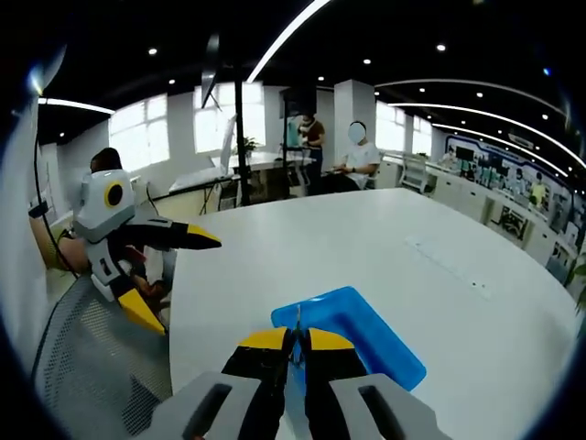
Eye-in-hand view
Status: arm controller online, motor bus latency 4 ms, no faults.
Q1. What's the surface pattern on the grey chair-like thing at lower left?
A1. A fine mesh of small holes

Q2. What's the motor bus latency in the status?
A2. The motor bus latency is 4 ms.

Q3. Is the point at (301, 145) further back in the scene than the point at (323, 95)? Answer yes or no.
A3. No.

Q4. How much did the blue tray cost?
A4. Can't tell from the photo.

Q5. Need depth of the container at pixel (366, 345) from the camera. Reply in plain English.
A5. Close to 0.22 m.

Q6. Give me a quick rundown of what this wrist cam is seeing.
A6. A fisheye view of a bright office or lab with a large white table in front. The gripper is over a blue tray on the table, and another gripper with yellow-tipped jaws is at the left. People are sitting and standing in the background near windows and counters.

Q7. camera to the point at (265, 86) distance pls
Reply in plain English.
A7. It's about 3.39 m away.

Q8. From the camera, how far is the point at (385, 132)? Reply in plain English.
A8. About 4.50 m.

